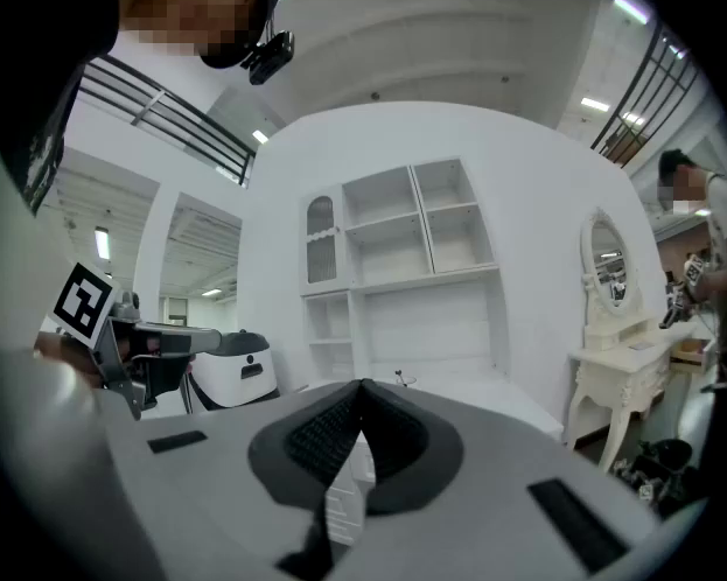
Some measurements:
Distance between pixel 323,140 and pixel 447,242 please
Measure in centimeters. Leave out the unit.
151.4
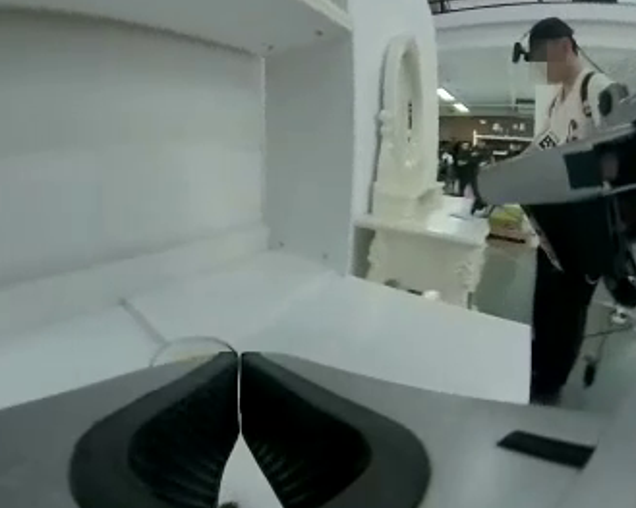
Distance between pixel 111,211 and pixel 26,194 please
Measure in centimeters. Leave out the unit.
14.5
